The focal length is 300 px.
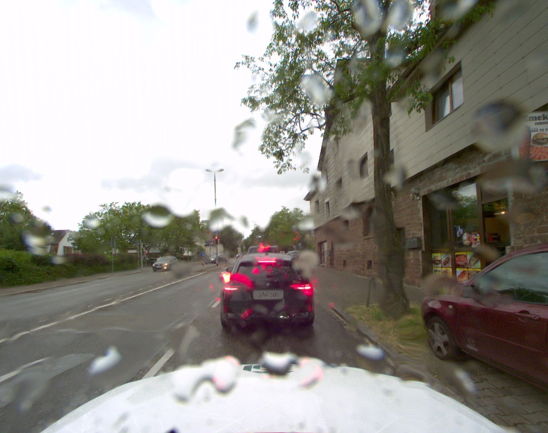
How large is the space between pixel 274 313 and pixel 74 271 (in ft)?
76.2

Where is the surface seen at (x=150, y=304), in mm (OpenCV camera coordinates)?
(-3735, 2628, 8612)

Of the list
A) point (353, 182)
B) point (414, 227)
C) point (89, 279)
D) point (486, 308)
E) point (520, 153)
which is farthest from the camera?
point (89, 279)

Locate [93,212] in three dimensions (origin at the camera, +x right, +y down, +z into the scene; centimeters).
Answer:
(-3298, -58, 5370)

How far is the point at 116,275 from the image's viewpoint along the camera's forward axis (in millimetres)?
23488

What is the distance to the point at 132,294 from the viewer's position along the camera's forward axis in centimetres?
1076

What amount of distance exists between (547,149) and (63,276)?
26.0m

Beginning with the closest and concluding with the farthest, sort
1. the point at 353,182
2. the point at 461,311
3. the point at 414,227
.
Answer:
the point at 461,311
the point at 414,227
the point at 353,182

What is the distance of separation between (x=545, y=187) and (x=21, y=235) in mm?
48135

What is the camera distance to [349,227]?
17333 mm

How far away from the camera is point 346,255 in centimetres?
1776

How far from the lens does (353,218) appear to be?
1679cm

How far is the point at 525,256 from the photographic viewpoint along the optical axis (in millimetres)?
2777

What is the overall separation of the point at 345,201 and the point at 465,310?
1441 centimetres

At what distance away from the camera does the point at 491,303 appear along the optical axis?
2.96 metres

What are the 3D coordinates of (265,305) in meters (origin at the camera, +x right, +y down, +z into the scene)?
(-0.16, 1.58, 5.21)

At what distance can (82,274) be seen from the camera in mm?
23352

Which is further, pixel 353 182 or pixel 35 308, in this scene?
pixel 353 182

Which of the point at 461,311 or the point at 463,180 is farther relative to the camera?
the point at 463,180

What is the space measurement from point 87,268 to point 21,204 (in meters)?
45.5

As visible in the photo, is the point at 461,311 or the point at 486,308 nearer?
the point at 486,308

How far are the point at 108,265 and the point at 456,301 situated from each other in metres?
30.7

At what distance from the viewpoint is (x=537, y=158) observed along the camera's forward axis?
18.7ft
